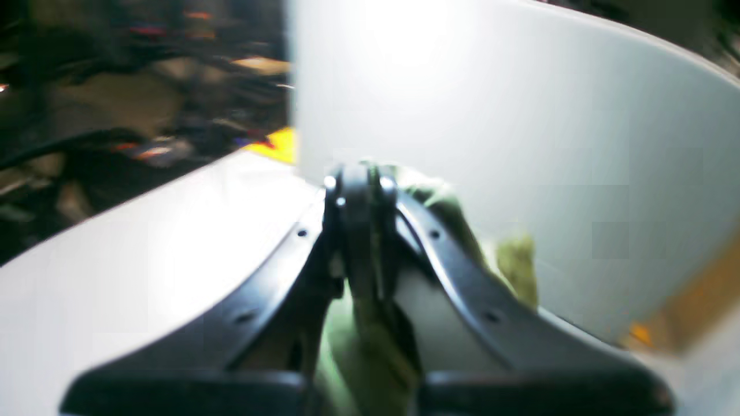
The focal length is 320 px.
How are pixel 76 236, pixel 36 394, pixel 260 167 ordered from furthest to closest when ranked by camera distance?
pixel 260 167, pixel 76 236, pixel 36 394

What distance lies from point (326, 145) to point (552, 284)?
48.6 cm

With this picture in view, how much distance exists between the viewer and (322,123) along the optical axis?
2.043 feet

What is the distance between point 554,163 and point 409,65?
25.9cm

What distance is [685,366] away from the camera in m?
0.539

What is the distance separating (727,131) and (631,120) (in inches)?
3.57

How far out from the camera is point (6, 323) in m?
0.374

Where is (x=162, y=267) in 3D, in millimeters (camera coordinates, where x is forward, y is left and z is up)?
(479, 316, -89)

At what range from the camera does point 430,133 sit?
0.522m

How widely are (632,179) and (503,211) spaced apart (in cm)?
17.1

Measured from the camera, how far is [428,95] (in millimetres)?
496

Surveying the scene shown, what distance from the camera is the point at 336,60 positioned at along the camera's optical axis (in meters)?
0.547

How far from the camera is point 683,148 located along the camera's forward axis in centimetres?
37.2

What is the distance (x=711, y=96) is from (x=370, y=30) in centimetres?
43.2

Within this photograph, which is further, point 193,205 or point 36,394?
point 193,205

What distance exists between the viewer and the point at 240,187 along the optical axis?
648mm

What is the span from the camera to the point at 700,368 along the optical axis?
1.683ft

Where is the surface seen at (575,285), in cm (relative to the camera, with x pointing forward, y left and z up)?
(51.6, -33.4, -12.6)

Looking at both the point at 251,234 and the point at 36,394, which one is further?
the point at 251,234

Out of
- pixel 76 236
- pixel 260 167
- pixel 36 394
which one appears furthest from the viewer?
pixel 260 167

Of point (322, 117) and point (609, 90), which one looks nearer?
point (609, 90)

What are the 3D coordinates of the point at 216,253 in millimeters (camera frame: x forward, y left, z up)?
(520, 254, -75)

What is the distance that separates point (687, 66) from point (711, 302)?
461 millimetres
